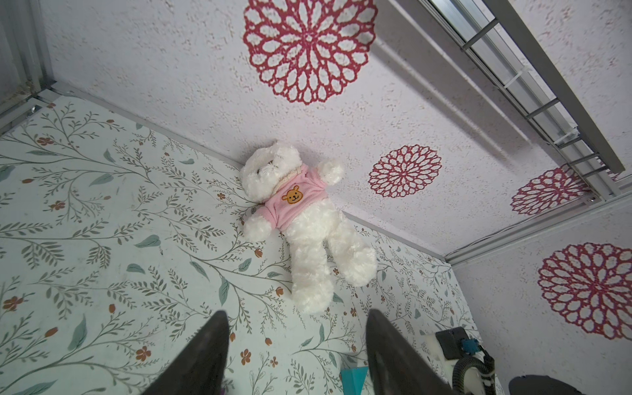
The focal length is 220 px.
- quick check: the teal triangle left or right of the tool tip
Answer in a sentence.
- I'm going with right.
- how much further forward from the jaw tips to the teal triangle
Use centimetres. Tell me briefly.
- 13.2 cm.
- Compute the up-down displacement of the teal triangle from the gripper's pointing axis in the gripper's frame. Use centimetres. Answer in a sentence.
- Nudge it 31.7 cm down.
